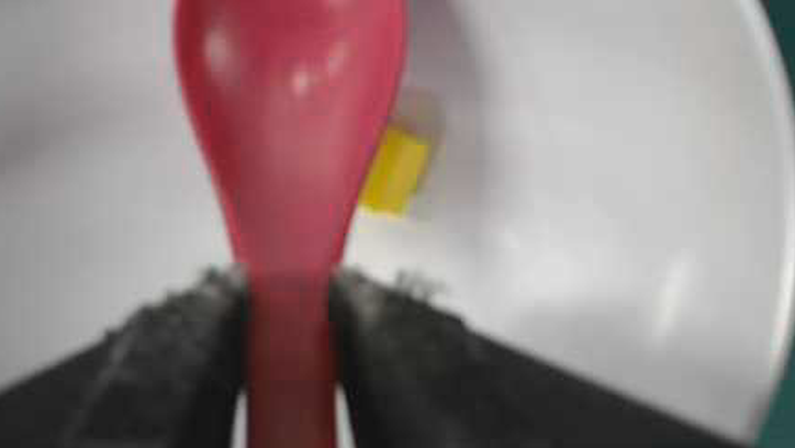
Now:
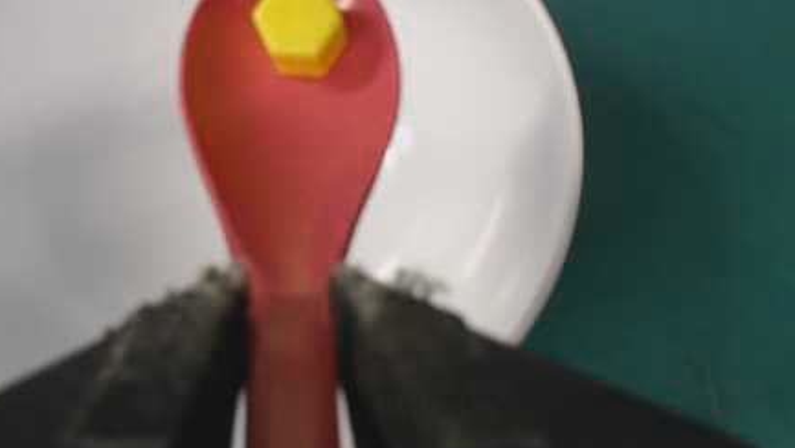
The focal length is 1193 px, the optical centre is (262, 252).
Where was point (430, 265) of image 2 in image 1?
[527, 338]
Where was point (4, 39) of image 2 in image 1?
out of view
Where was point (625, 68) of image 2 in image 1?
out of view
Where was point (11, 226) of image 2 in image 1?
out of view
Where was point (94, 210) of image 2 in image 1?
[62, 207]
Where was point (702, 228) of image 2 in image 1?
out of view
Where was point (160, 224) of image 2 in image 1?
[154, 223]
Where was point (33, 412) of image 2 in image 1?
on the gripper
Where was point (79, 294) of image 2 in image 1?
[45, 342]
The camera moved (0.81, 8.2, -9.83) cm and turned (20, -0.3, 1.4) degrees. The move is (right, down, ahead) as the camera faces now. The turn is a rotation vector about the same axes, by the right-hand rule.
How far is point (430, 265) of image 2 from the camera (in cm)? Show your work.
Match in image 1: (527, 338)
Lens distortion: small
With the camera's turn undone = (527, 338) rotated by (-20, 0.3, -1.4) degrees = (566, 779)
Shift in y = 779 - 265 = 514 px
Pixels from centre = 779 - 252 = 527 px
Depth = (focal length * move down - pixels from centre * move ahead) / shift = (1193 * 8.2 - 527 * (-9.83)) / 514 = (9782.6 - (-5180.41)) / 514 = 14963.01 / 514 = 29.1 cm
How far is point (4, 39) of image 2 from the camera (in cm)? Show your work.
Match in image 1: out of view, so can't triangulate
Depth by eye: about 29.5 cm
